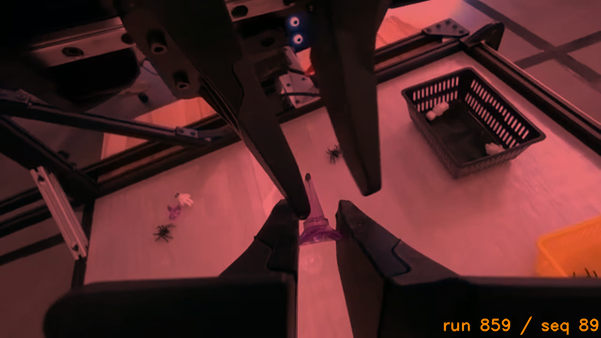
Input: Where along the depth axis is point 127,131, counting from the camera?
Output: 464 mm
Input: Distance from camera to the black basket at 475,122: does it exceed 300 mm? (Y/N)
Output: Y
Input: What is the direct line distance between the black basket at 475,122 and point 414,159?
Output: 108 mm
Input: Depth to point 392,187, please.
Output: 427 mm
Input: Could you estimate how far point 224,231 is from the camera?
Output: 444 mm
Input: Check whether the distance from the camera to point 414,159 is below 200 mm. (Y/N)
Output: N
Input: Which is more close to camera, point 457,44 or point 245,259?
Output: point 245,259
